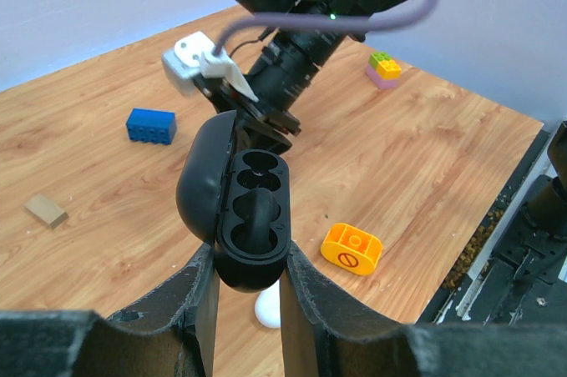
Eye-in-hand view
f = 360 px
If a card slides sideways across the lens and the orange block at x=351, y=248 is still visible after the tan block at x=48, y=209 is hidden, which side did the card come from, right or left?
left
Reading the objects left to right like words in a sentence, does the tan block at x=48, y=209 come before or after the orange block at x=351, y=248?
before
